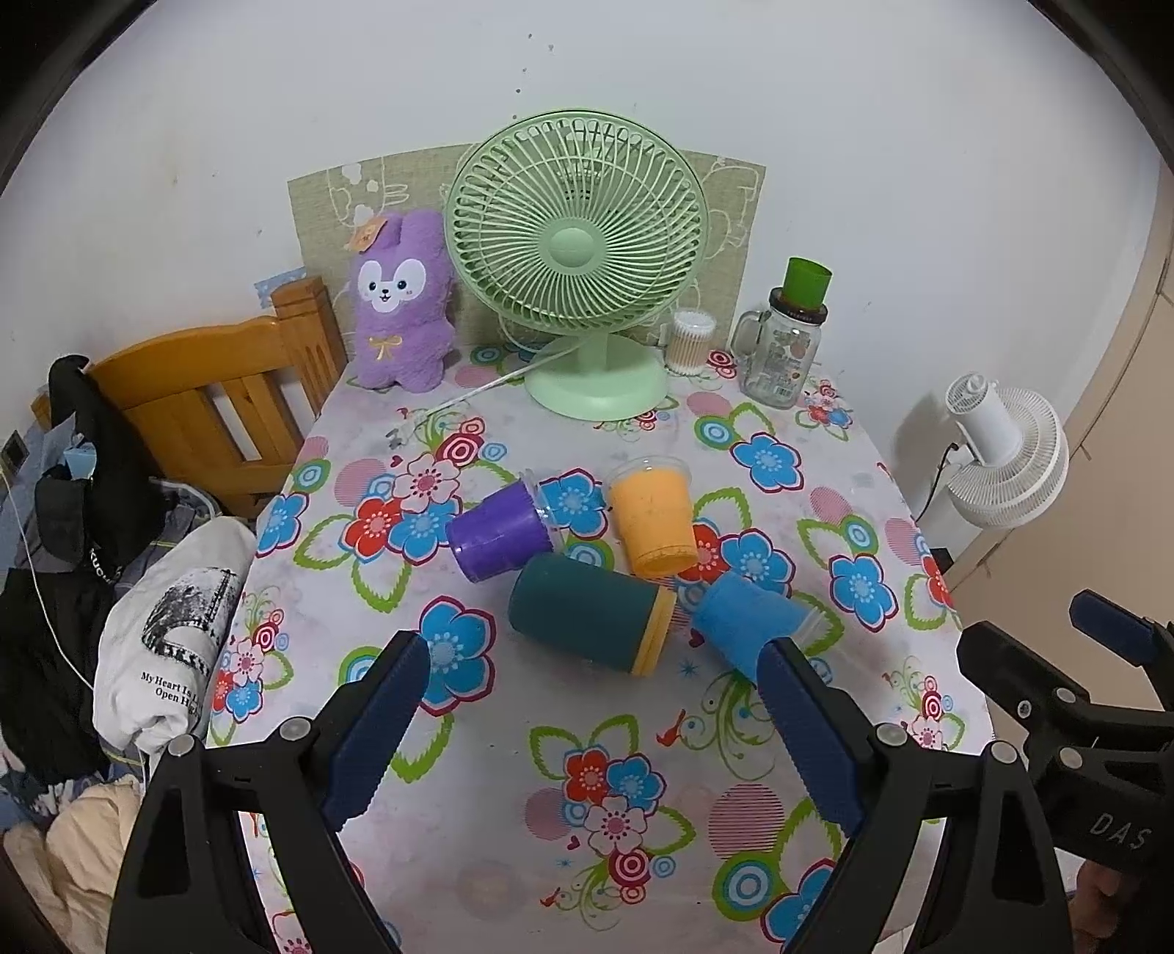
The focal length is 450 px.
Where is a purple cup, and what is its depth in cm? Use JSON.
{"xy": [503, 530], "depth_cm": 32.7}
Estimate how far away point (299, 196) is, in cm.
37.8
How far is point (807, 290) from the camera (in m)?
0.42
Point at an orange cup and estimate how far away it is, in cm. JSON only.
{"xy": [654, 519], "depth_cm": 34.6}
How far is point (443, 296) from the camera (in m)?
0.47
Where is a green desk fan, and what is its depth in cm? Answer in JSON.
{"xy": [580, 257], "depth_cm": 31.2}
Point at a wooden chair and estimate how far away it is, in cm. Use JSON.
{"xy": [213, 404], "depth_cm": 57.8}
